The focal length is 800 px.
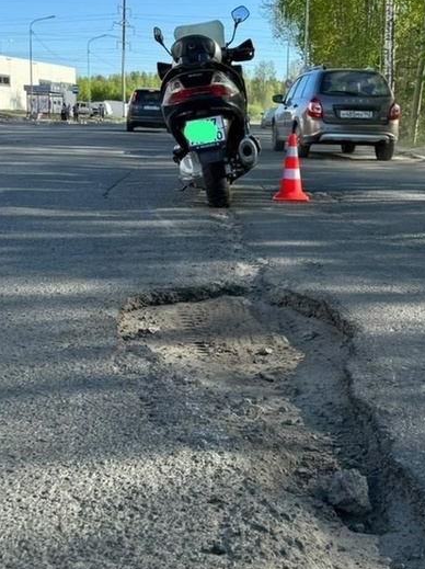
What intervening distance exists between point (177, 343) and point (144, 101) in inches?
1082

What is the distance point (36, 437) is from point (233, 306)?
6.07ft

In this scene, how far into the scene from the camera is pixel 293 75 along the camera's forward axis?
6313 centimetres

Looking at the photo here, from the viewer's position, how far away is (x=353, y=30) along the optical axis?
1517 inches

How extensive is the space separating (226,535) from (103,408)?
907 mm

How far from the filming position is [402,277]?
15.8 ft

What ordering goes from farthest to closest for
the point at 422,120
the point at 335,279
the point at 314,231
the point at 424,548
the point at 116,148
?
the point at 422,120 → the point at 116,148 → the point at 314,231 → the point at 335,279 → the point at 424,548

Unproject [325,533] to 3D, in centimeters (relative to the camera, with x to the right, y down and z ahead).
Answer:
(29, 62, 206)

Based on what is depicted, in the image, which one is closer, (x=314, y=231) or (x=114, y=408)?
(x=114, y=408)

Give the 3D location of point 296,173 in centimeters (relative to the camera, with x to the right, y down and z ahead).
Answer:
(87, -115, 829)

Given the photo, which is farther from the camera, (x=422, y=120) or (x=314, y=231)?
(x=422, y=120)

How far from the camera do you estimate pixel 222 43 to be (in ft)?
28.0

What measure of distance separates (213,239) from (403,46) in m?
30.4

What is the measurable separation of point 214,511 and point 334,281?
109 inches

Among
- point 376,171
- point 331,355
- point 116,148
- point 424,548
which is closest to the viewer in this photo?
point 424,548

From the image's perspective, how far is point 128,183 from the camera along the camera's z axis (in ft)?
31.9

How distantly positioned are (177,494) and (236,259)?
3.22m

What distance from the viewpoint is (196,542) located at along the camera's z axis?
1.96 m

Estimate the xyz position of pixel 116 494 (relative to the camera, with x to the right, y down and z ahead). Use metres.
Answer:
(-0.25, 0.55, 2.18)

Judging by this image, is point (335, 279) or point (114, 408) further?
point (335, 279)

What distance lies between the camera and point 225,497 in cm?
216

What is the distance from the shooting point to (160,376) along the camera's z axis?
3127mm

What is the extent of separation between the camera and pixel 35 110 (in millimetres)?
58063
